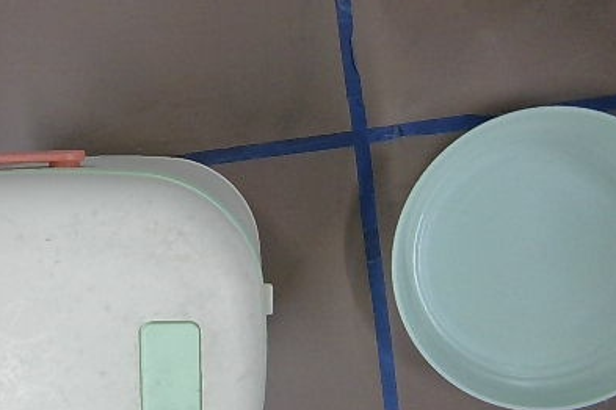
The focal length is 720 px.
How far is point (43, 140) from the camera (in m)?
0.483
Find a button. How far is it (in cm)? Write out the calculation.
Location: (171, 343)
Edges: (141, 371), (199, 371)
Span in the image = 199 − 141 = 58 px
Real span ≈ 2.5 cm
Distance from the camera = focal length × real span / span in the image = 720 × 2.5 / 58 = 31.0 cm
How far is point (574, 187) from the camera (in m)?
0.466
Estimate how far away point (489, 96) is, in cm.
47.0
